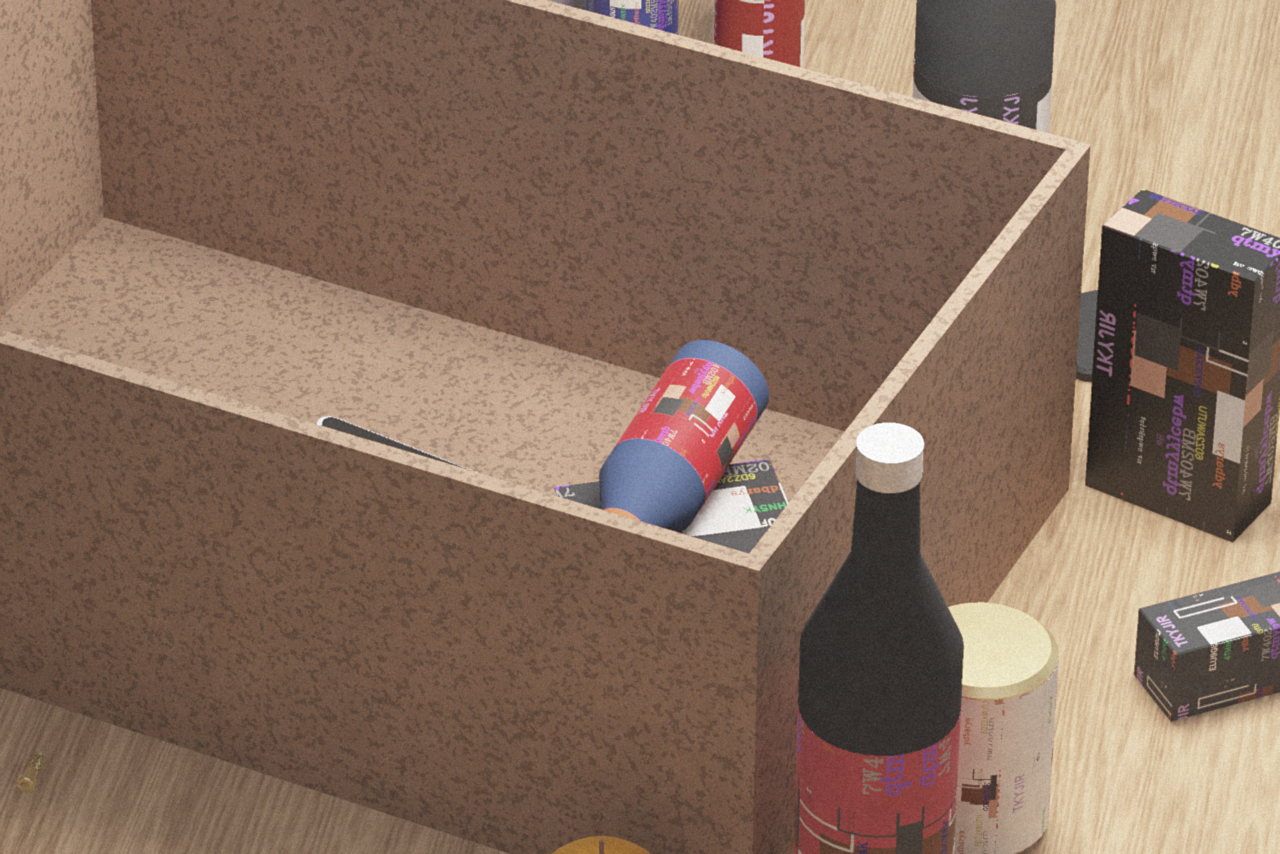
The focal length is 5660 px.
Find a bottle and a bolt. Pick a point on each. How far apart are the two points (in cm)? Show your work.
Bottle: at (880, 678), depth ~ 258.1 cm
Bolt: at (31, 773), depth ~ 281.3 cm
Offset across the image ~ 41.6 cm
Depth offset = 281.3 - 258.1 = 23.2 cm
Total distance = sqrt(offset across the image**2 + depth offset**2) = sqrt(41.6**2 + 23.2**2) = 47.6 cm
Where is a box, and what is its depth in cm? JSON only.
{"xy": [1186, 365], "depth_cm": 294.0}
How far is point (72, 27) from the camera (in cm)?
312.5
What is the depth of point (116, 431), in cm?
274.2
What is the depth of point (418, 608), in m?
2.714
